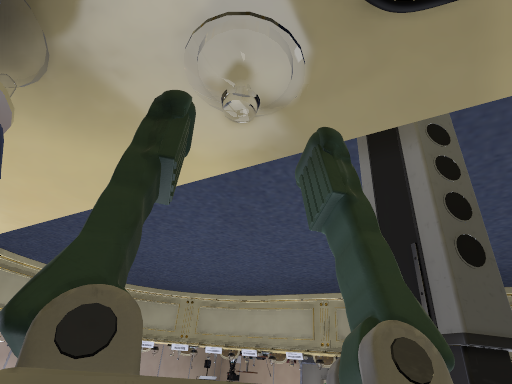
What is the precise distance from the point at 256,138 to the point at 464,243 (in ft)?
1.452

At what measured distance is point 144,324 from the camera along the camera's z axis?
15.145ft

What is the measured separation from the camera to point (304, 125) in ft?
0.752

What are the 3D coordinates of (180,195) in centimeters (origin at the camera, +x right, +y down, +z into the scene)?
(-49.5, 2.3, 200.0)

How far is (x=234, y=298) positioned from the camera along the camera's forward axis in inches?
192.19

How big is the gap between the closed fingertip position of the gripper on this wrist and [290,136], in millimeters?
114

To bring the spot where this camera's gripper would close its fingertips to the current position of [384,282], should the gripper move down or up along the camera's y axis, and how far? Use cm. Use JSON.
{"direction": "down", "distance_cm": 4.6}

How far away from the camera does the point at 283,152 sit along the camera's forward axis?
0.260m

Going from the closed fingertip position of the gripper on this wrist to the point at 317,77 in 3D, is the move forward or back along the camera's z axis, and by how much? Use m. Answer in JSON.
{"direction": "forward", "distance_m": 0.057}

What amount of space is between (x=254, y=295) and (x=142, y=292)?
1.757 meters

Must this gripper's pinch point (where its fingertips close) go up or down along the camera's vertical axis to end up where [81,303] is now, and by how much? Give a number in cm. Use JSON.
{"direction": "down", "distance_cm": 4.2}

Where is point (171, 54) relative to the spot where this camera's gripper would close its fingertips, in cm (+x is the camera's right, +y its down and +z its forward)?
(-4.8, -6.1, 5.0)

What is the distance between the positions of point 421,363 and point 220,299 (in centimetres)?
518.1

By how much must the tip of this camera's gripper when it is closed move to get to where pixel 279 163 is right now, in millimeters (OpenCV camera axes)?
(126, -127, 1465)

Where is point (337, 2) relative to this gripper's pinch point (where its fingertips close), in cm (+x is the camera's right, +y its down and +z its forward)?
(4.3, -7.2, 1.7)

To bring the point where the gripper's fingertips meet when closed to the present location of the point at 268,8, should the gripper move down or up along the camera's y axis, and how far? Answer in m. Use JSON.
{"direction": "up", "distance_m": 0.072}

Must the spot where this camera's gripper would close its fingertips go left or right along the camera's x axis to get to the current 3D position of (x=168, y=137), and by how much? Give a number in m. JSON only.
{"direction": "left", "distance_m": 0.026}

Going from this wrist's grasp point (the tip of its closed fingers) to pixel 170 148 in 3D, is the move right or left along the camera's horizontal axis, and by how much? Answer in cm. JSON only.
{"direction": "left", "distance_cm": 2.4}

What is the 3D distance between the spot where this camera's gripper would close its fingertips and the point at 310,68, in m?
0.082

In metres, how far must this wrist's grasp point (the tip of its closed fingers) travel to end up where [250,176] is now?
1.600
